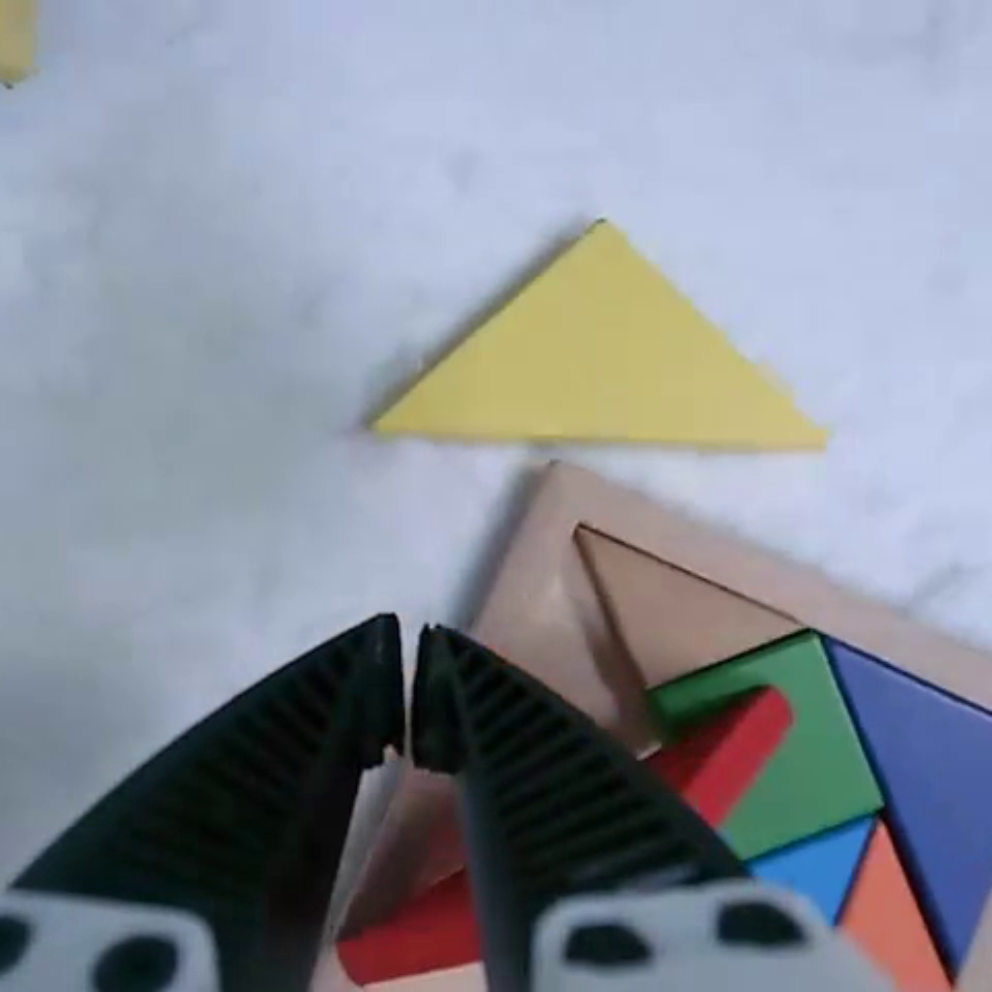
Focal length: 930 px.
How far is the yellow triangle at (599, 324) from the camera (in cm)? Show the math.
True span ≈ 4.7 cm
Endpoints: (596, 443), (603, 220)
Apparent span = √((603 - 596)² + (443 - 220)²) = 223 px
Distance = focal length × true span / apparent span = 930 × 4.7 / 223 = 19.6 cm
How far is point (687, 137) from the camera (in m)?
0.207
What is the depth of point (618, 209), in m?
0.204
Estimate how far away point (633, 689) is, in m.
0.185
